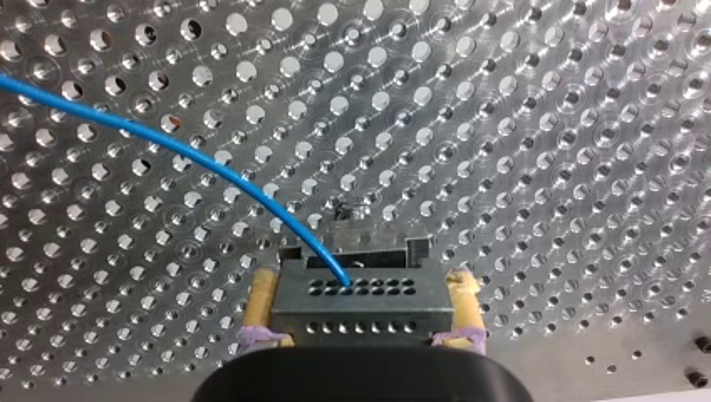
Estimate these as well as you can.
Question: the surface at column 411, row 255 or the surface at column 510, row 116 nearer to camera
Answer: the surface at column 411, row 255

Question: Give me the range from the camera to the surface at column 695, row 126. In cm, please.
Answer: roughly 24.8 cm

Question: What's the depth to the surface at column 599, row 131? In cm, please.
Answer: roughly 24.7 cm

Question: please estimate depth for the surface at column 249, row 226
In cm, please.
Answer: roughly 26.4 cm

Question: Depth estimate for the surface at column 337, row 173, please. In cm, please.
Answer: roughly 25.1 cm

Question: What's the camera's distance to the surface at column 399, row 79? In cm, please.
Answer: roughly 23.3 cm

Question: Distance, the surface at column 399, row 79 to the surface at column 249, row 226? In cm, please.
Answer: roughly 10.7 cm

